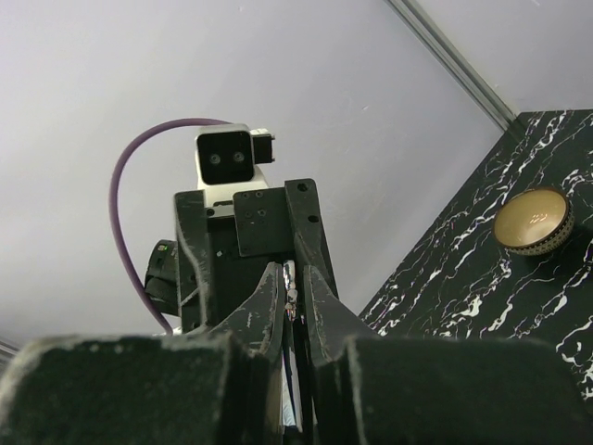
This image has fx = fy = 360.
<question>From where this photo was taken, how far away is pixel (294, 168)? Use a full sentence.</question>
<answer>In this image, the depth of pixel (294, 168) is roughly 29.9 inches.</answer>
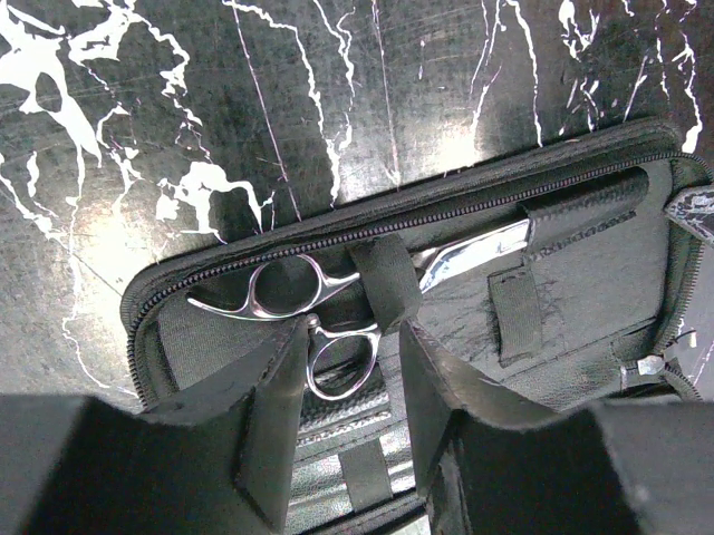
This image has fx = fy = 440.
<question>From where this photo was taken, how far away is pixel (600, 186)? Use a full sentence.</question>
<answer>In this image, the depth of pixel (600, 186) is roughly 6.3 inches.</answer>
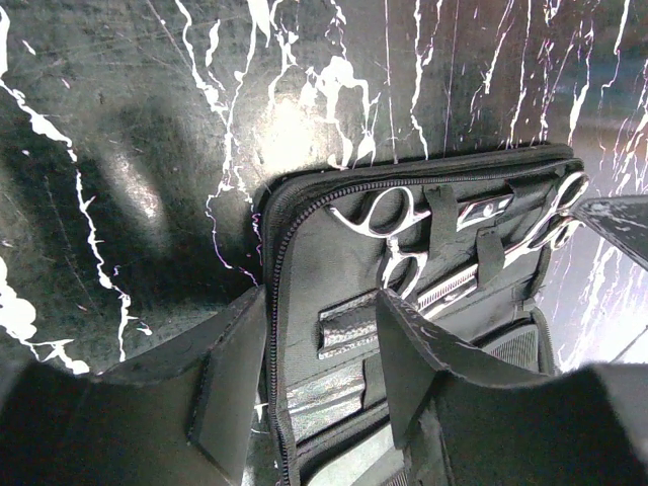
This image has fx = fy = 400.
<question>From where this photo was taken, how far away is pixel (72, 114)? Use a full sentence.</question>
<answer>In this image, the depth of pixel (72, 114) is roughly 3.9 inches.</answer>
